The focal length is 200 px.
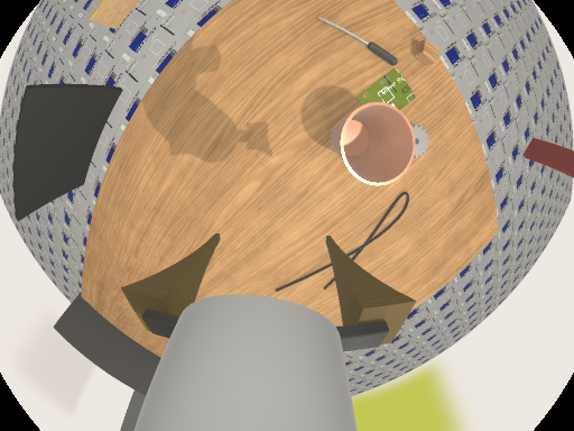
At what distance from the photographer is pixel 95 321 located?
0.428 meters

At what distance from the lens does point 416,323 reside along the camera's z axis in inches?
72.68

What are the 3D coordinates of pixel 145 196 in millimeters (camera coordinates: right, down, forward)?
(-239, -31, 284)

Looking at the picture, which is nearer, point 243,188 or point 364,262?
point 243,188

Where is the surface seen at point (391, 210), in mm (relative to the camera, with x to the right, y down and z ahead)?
(169, -8, 298)

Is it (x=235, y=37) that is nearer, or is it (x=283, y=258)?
(x=235, y=37)

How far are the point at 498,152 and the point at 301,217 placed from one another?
79.18 inches

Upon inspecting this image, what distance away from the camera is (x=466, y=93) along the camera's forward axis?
0.855 meters

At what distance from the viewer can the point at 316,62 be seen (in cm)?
21.0

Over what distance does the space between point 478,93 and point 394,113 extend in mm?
1699

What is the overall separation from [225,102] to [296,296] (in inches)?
13.81

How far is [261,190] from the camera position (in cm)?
28.4

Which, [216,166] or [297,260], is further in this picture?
[297,260]

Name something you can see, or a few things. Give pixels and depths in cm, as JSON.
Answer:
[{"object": "cup", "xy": [375, 143], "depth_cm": 23.5}, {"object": "card", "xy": [388, 91], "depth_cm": 22.2}, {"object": "gear", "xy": [419, 140], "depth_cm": 23.9}, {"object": "block", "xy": [426, 52], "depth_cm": 16.8}, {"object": "screwdriver", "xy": [369, 45], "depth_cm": 18.7}]

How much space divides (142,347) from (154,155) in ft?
2.419

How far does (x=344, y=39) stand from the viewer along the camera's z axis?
0.193 m

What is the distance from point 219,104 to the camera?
0.763ft

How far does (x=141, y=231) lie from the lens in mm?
312
